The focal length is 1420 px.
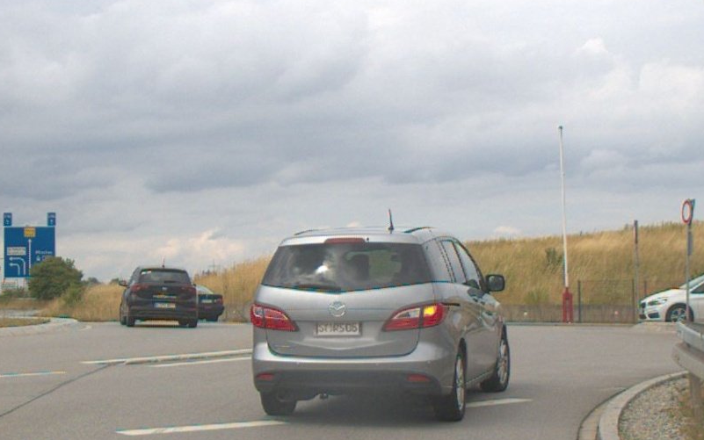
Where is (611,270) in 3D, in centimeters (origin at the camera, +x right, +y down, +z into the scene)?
(997, 189, 5642)

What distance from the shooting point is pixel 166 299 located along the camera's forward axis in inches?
1296

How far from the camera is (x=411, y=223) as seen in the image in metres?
12.3

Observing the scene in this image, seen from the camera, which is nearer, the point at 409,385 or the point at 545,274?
the point at 409,385

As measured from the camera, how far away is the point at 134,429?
11.1 m

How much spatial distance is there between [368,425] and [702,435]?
2852 millimetres

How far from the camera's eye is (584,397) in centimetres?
1390

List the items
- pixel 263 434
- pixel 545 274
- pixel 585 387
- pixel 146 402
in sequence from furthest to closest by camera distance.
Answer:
pixel 545 274, pixel 585 387, pixel 146 402, pixel 263 434

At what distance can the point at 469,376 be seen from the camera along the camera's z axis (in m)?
12.4

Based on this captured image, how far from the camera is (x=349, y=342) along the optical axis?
11.4 m

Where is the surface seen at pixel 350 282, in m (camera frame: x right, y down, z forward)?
(-0.02, 0.48, 11.52)

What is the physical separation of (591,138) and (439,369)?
81.1 inches

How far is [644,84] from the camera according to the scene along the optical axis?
11.3 meters

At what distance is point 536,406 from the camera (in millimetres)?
13125

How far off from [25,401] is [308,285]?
3521 mm

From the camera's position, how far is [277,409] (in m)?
11.9

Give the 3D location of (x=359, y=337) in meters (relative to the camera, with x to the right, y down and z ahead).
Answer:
(0.05, 0.91, 11.47)

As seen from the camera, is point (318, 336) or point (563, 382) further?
point (563, 382)

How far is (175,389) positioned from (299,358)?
147 inches

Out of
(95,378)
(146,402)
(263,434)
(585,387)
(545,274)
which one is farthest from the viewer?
(545,274)

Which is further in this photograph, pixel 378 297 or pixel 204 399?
pixel 204 399

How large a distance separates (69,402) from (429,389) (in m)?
3.89

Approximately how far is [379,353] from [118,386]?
461 cm
